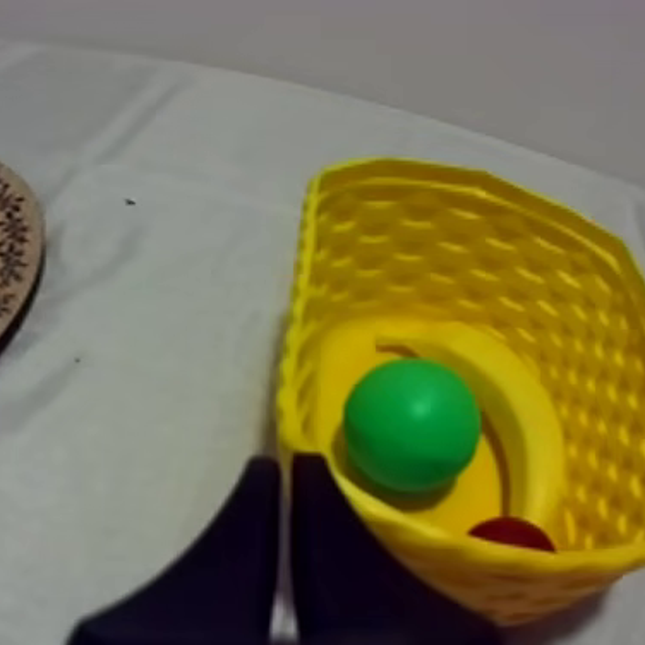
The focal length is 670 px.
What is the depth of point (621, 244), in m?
0.328
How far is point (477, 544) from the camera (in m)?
0.185
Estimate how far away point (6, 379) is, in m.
0.325
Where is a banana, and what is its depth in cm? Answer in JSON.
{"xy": [518, 412], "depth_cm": 33.1}
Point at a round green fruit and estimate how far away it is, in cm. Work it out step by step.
Pixel: (410, 424)
Edge pixels: (342, 428), (481, 428)
Apparent size = 481 - 342 = 139 px
Actual size ≈ 6.4 cm
Distance = focal length * actual size / apparent size = 670 * 6.4 / 139 = 30.8 cm
